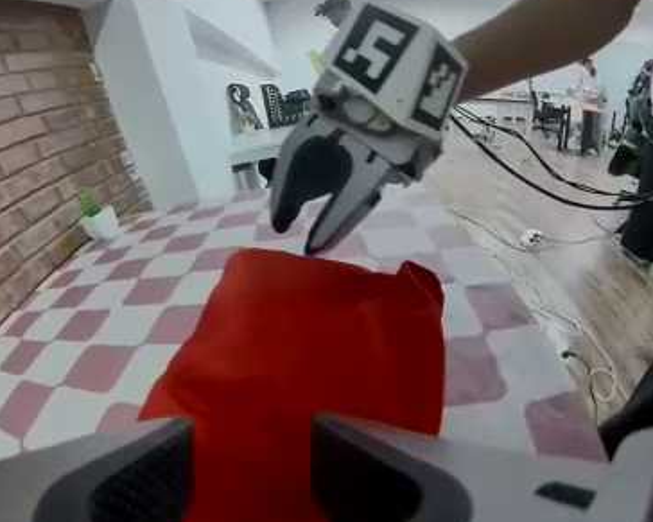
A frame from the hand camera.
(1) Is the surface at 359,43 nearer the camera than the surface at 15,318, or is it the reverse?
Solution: surface at 359,43
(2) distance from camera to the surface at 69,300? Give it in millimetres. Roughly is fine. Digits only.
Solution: 320
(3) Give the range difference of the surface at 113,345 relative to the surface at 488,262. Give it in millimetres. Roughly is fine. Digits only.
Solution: -85
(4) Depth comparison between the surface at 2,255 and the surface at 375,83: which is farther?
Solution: surface at 2,255
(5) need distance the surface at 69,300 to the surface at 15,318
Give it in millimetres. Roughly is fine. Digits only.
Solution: 144
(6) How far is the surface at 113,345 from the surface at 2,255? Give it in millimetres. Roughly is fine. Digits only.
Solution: 390
